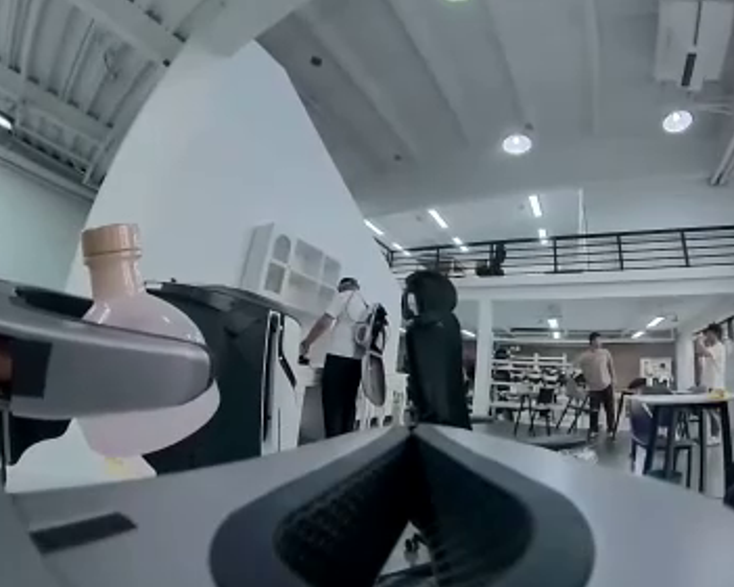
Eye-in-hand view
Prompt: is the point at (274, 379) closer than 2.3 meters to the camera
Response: Yes.

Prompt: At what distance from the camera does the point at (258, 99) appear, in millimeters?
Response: About 2682 millimeters.

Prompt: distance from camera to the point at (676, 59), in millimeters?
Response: About 2555 millimeters.

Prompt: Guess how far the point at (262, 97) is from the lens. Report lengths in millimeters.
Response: About 2726 millimeters.

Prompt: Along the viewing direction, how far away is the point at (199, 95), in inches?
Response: About 56.7 inches.

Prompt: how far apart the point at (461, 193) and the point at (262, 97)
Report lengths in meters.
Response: About 5.004 meters.

